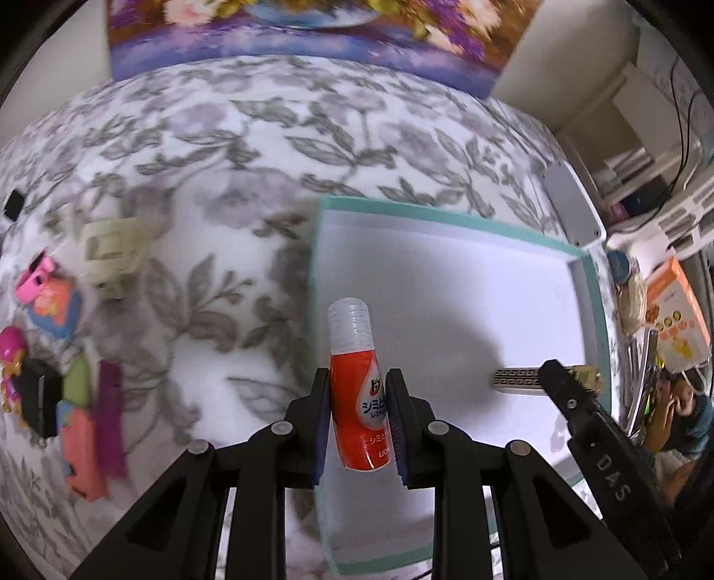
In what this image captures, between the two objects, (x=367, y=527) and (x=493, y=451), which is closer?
(x=493, y=451)

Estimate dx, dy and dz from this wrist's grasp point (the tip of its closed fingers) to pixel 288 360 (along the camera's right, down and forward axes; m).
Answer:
(-0.039, -0.003, 0.026)

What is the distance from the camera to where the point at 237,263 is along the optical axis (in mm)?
163

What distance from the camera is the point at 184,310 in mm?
148

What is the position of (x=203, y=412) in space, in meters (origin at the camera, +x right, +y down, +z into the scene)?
(-0.090, 0.063, 0.136)

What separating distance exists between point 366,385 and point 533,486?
70mm

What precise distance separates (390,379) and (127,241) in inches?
7.03

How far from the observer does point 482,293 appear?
0.646 feet

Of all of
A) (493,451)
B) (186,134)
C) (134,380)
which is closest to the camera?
(493,451)

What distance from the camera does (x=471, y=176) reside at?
0.767 ft

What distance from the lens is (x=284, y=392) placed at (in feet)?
0.496

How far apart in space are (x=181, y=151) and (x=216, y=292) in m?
0.140

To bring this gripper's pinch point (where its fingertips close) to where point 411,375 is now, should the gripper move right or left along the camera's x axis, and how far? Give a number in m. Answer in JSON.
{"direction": "right", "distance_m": 0.035}

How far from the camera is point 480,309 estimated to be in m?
0.193

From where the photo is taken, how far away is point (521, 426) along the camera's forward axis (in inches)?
7.01

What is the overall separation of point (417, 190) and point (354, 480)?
221mm

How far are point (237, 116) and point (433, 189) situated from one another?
0.192 m

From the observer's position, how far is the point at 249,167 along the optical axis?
181 mm

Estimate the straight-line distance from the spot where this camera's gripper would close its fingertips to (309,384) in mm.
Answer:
39

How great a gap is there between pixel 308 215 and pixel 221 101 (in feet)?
0.578

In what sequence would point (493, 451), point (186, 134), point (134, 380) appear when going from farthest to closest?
point (186, 134) > point (134, 380) > point (493, 451)

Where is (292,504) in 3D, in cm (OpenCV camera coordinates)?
(-3.9, 12.0, 13.2)

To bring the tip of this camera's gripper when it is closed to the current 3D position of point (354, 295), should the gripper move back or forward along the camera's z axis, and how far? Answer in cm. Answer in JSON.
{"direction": "forward", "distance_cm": 4.2}

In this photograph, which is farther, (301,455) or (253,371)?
(253,371)

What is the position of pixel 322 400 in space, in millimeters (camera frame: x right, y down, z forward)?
(-12, 34, 94)

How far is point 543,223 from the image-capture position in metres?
0.250

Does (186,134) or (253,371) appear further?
(186,134)
